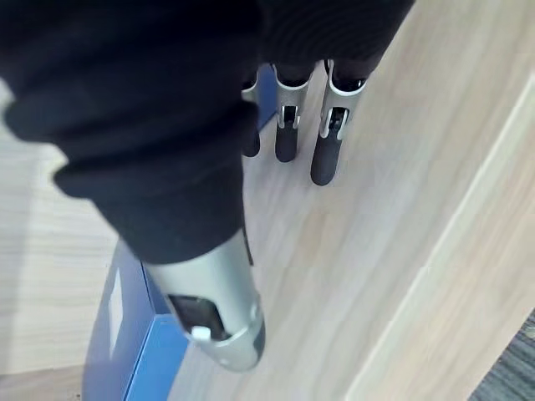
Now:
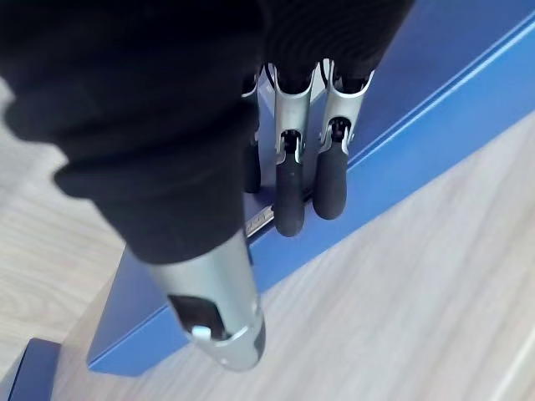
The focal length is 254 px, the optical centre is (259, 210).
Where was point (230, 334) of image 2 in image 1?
on the gripper
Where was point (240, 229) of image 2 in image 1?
on the gripper
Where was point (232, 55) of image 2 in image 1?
on the gripper
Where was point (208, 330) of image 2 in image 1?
on the gripper
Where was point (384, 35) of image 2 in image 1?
on the gripper
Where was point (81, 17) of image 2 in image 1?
on the gripper
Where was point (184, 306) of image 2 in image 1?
on the gripper
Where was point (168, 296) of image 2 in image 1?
on the gripper
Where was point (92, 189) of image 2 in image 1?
on the gripper
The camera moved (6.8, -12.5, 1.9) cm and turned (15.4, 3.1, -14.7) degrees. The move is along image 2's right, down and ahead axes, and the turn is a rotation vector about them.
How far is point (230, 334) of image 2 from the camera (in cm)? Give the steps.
In image 1: it moves with the camera, so can't triangulate
Depth by eye ≈ 6.9 cm
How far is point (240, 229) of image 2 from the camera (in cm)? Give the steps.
In image 1: it moves with the camera, so can't triangulate
Depth by eye ≈ 6.4 cm
